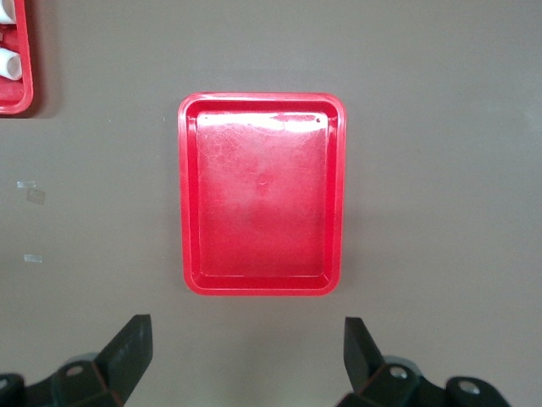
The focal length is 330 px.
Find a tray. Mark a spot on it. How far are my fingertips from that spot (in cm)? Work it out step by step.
Where the fingertips would meet: pixel (251, 324), depth ≈ 16.4 cm
Tray: pixel (262, 154), depth ≈ 55.3 cm
Forward = object depth − fingertip depth = 55.3 − 16.4 = 38.9 cm
Right of the fingertips ≈ -0.6 cm
Down from the fingertips ≈ -14.4 cm
Distance = √(forward² + right² + down²) = √(38.9² + (-0.6)² + (-14.4)²) = 41.5 cm
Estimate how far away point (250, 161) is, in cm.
55.4
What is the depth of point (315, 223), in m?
0.570
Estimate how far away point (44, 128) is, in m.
0.546
